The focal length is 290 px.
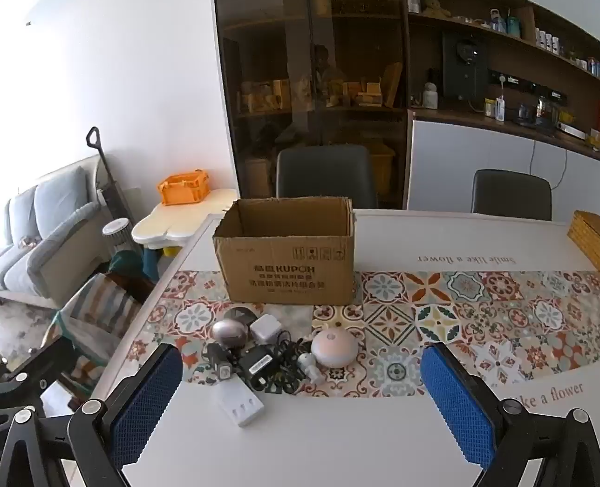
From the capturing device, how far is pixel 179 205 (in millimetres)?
1629

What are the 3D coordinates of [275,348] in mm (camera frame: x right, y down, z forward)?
(-40, 167, 434)

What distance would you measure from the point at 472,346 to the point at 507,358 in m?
0.07

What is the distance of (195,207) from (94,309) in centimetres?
114.1

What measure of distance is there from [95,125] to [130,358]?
202.3 cm

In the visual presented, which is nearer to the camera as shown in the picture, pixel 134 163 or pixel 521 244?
pixel 521 244

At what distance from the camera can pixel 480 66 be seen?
1.10 metres

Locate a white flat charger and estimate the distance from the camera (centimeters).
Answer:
(240, 405), 33.7 centimeters

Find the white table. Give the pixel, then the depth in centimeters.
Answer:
(344, 455), 28.0 centimeters

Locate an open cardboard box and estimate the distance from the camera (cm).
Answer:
(290, 252), 44.6 cm

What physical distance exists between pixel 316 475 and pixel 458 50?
1.72 m

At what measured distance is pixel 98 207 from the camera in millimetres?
1685

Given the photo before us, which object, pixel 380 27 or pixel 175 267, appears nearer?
pixel 175 267

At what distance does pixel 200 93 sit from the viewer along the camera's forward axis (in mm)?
1497

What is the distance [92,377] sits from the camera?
413mm

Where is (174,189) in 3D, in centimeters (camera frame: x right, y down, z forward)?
(-74.5, -33.3, 158.7)

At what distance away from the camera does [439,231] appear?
0.71 m

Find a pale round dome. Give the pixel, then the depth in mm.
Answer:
[333, 347], 394 mm

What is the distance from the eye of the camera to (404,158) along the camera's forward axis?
1262 mm

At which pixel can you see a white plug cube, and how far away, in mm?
(265, 328), 440 mm

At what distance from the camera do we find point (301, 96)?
1226mm

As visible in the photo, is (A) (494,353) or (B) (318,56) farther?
(B) (318,56)
